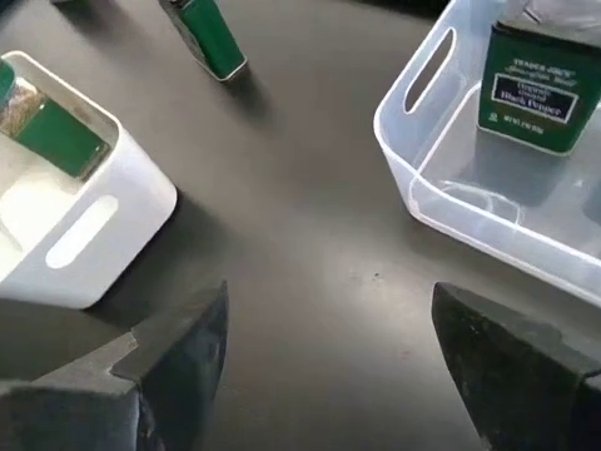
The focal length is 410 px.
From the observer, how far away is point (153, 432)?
0.06 meters

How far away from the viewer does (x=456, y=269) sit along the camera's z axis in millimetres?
236

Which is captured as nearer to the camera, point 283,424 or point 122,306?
point 283,424

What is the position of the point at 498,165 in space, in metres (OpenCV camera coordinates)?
(0.125, -0.037, 0.256)

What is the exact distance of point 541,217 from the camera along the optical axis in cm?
23.6

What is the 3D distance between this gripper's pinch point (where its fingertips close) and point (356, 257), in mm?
150

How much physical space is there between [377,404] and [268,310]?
0.281 ft

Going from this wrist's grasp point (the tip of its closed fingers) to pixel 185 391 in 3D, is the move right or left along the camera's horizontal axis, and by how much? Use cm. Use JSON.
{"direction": "left", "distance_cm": 3.1}

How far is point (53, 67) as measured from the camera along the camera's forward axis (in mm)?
460

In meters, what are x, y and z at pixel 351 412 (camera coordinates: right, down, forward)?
(0.028, 0.102, 0.221)

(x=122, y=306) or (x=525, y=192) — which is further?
(x=122, y=306)

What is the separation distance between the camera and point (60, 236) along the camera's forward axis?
239 millimetres

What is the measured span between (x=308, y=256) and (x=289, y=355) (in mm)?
64

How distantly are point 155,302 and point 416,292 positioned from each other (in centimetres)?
17.9

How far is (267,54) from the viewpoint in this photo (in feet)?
1.18

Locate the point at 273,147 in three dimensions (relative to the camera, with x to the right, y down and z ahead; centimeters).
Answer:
(-2.1, -6.1, 31.4)

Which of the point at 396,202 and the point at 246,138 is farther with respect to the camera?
the point at 246,138

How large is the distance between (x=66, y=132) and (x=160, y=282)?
147 millimetres

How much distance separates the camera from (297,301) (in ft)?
0.84

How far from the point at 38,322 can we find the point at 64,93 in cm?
17.8

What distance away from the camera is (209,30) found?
31.7 cm

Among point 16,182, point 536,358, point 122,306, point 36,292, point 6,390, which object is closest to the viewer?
point 6,390

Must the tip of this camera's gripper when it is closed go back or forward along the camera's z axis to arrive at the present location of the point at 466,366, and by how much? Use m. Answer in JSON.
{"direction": "back", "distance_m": 0.021}

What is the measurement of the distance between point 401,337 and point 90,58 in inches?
17.26

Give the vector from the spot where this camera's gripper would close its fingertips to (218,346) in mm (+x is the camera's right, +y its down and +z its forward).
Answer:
(-28, 10, -13)

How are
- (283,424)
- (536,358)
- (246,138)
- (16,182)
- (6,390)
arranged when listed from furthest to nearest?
(16,182)
(246,138)
(283,424)
(536,358)
(6,390)

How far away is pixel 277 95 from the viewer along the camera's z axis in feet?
1.10
